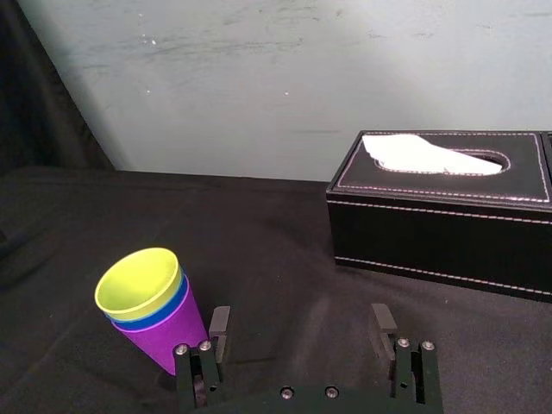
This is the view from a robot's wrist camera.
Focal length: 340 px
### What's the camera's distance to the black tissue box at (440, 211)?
10.7 in.

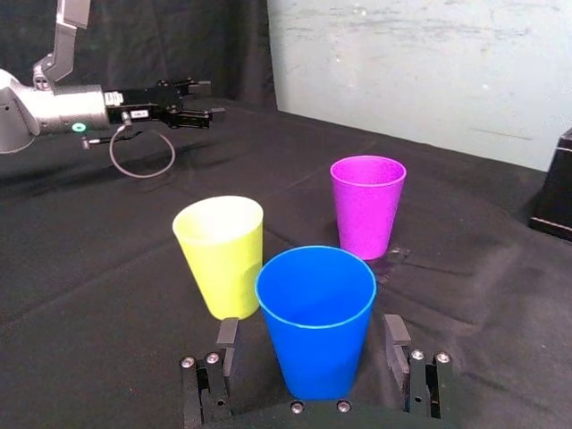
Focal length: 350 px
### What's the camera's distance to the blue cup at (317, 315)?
9.0 in.

